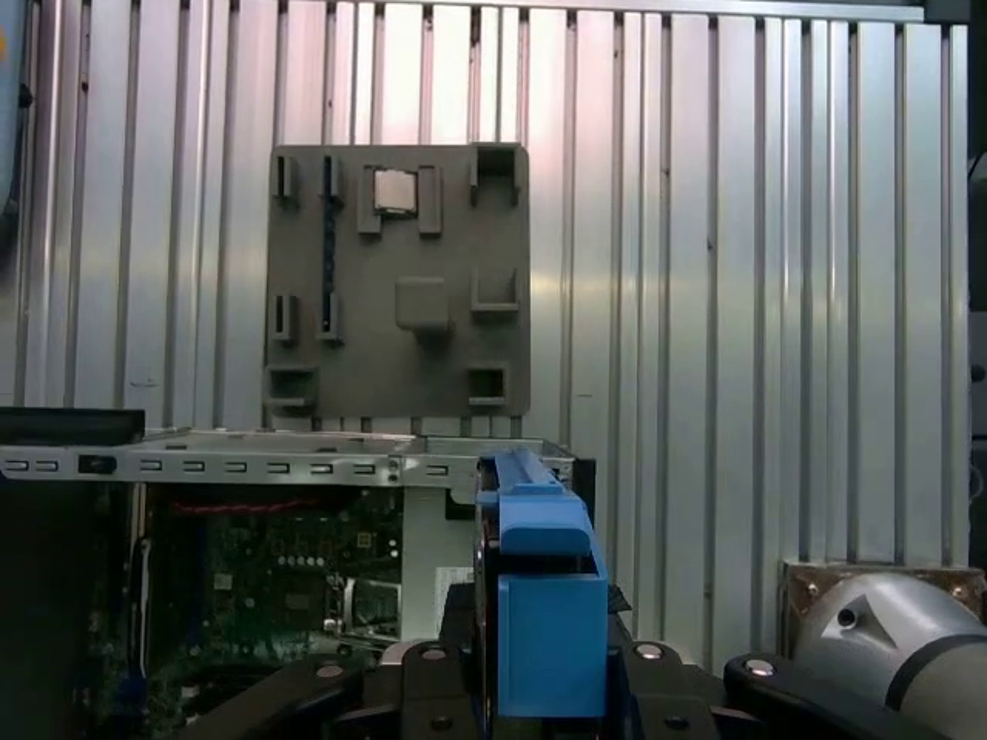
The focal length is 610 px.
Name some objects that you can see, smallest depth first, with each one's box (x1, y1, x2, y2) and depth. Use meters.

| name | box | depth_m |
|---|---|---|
| silver metal cylinder | [794, 574, 987, 738] | 0.414 |
| green circuit board | [91, 489, 403, 738] | 0.466 |
| gray plastic fixture board | [265, 143, 531, 418] | 0.489 |

